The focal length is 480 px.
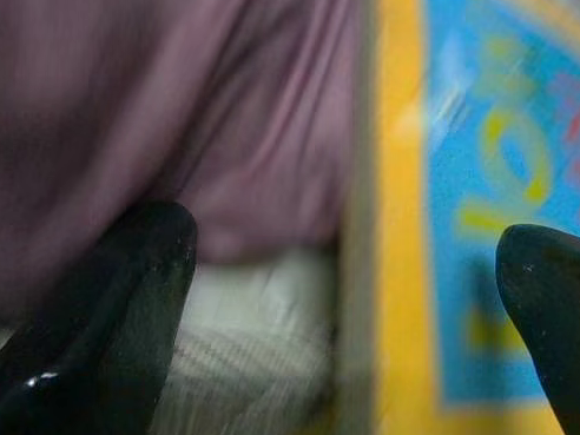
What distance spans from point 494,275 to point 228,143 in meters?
0.068

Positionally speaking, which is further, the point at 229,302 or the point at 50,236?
the point at 229,302

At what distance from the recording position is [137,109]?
0.084m

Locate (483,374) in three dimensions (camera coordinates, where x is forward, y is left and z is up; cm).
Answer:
(9.9, -4.1, -3.3)

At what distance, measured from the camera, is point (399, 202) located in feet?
0.341

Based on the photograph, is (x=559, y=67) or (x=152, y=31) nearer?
(x=152, y=31)

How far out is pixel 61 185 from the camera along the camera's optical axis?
7.9 centimetres

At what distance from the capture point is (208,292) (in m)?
0.116

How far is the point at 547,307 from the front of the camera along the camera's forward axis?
8.2cm

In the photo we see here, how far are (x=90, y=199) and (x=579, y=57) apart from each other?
18.1 centimetres

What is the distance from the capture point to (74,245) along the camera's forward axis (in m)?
0.082

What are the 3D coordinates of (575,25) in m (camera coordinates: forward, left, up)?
(0.185, -0.116, 0.078)

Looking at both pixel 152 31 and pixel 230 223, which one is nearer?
pixel 152 31

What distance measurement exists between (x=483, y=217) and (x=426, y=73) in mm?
39

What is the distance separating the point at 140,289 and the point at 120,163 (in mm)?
25

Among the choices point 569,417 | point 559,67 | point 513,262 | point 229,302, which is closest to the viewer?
point 569,417

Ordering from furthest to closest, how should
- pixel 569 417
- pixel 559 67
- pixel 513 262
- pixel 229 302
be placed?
pixel 559 67 → pixel 229 302 → pixel 513 262 → pixel 569 417

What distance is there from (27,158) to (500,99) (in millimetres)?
120

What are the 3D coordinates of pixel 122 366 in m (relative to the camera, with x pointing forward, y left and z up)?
(0.067, 0.023, -0.020)

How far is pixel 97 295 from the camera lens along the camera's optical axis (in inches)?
2.62

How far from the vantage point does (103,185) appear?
83mm

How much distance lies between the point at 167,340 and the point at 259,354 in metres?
0.039

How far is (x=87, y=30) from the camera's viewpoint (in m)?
0.075
